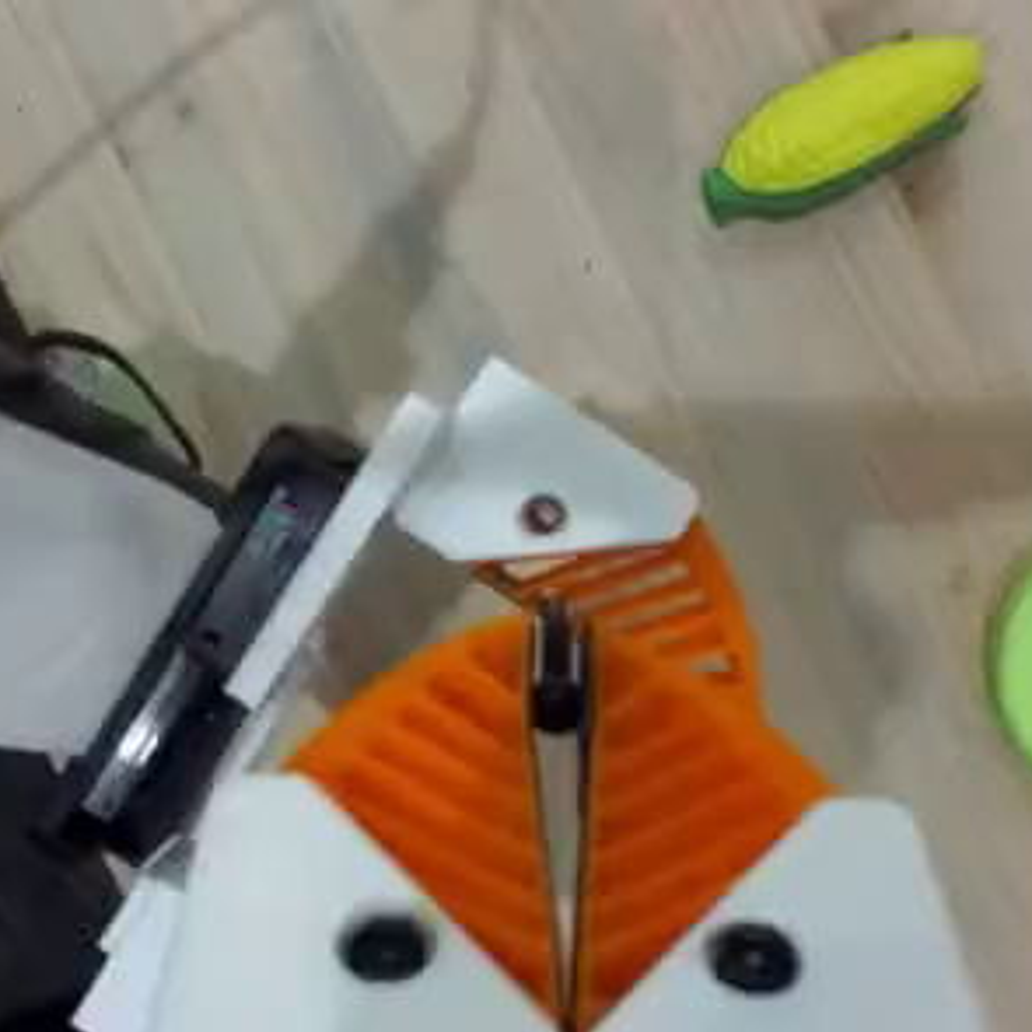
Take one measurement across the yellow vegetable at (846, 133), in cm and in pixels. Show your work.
True span ≈ 3.6 cm
Endpoints: (815, 75), (871, 180)
Span in pixels = √((871 − 815)² + (180 − 75)²) = 119 px
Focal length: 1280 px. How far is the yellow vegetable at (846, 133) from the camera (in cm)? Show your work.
Distance from the camera = focal length × true span ÷ span in pixels = 1280 × 3.6 ÷ 119 = 38.7 cm
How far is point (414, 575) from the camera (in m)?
0.45
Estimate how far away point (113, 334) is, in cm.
45.0
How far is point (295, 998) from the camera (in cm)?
11.2
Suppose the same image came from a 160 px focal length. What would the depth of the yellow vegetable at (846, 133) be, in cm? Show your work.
Distance from the camera = focal length × true span ÷ span in pixels = 160 × 3.6 ÷ 119 = 4.8 cm
